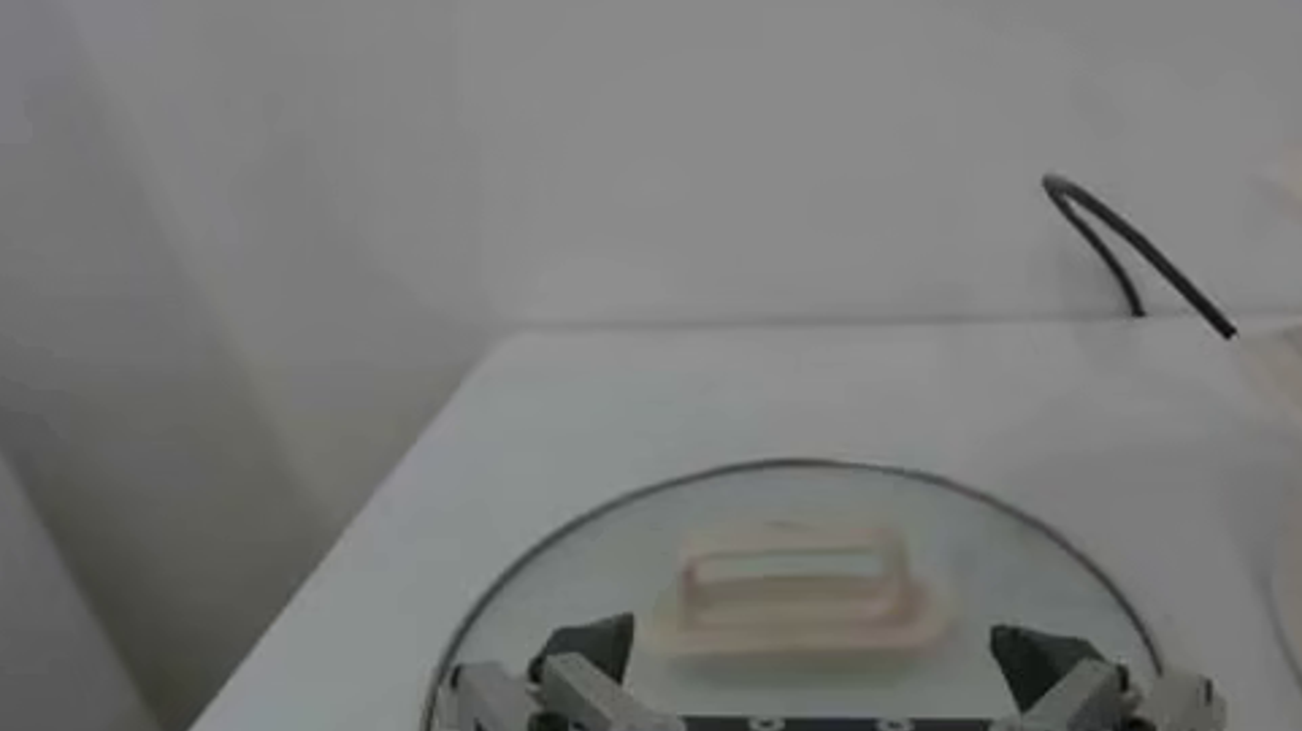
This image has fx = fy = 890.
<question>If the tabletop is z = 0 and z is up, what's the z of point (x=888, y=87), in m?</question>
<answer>0.15 metres</answer>
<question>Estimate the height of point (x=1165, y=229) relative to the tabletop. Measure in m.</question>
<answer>0.05 metres</answer>
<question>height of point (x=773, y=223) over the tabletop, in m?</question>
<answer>0.07 metres</answer>
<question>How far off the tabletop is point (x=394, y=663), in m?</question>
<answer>0.00 metres</answer>
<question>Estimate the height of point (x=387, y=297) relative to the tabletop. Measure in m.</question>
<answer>0.03 metres</answer>
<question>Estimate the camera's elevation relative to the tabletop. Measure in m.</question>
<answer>0.27 metres</answer>
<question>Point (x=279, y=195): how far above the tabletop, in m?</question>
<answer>0.11 metres</answer>
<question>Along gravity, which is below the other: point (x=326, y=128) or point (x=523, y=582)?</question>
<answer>point (x=523, y=582)</answer>
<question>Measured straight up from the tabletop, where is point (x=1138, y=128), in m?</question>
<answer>0.12 metres</answer>
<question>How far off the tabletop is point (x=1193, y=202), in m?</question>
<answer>0.07 metres</answer>
